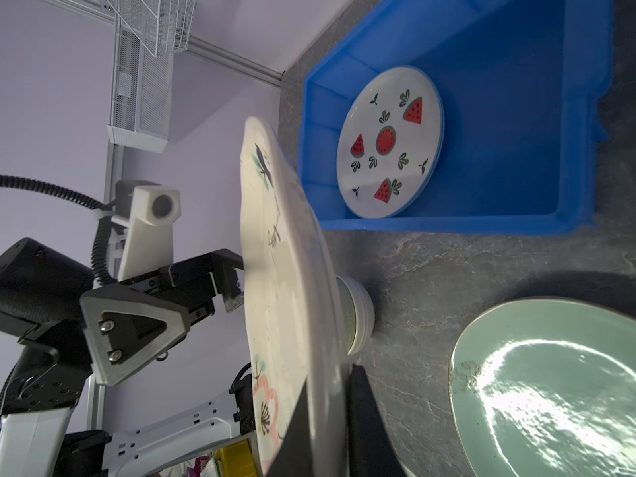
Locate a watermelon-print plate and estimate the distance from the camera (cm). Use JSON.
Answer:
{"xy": [391, 142], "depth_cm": 37.5}

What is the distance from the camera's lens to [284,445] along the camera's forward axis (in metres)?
0.063

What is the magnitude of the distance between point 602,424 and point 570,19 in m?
0.258

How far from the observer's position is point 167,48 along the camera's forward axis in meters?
0.512

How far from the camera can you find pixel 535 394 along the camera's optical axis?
0.726ft

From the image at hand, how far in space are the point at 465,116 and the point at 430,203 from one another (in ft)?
0.328

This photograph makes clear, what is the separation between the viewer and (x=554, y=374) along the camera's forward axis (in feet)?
0.683

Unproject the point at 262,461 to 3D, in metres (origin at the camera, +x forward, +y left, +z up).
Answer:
(0.183, 0.036, -0.137)

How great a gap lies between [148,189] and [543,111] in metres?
0.364

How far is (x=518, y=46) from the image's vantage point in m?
0.251

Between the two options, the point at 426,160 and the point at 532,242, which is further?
the point at 426,160

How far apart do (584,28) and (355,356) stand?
447 mm

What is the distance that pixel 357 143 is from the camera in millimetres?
437

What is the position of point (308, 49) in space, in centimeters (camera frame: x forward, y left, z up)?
(66.6, 2.3, 45.0)

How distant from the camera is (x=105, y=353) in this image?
0.658ft

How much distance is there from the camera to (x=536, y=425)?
0.221m

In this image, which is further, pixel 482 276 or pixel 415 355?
pixel 415 355

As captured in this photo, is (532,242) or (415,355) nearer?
(532,242)
